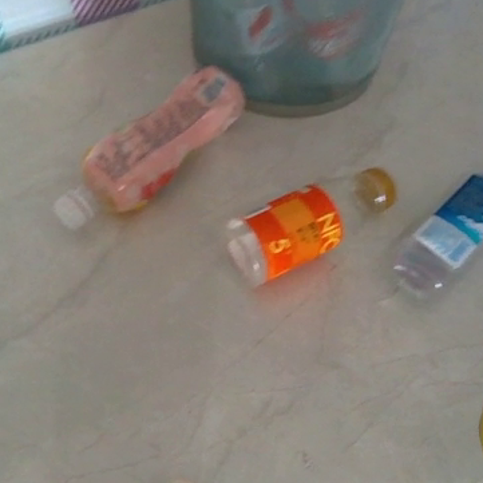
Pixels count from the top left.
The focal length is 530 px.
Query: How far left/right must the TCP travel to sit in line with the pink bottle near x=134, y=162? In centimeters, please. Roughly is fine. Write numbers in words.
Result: left seven centimetres
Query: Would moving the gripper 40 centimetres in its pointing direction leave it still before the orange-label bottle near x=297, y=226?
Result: no
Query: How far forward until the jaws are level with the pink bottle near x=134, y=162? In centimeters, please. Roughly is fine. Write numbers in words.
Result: thirty-five centimetres
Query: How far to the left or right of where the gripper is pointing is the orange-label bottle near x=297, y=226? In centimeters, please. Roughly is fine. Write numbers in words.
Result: right six centimetres
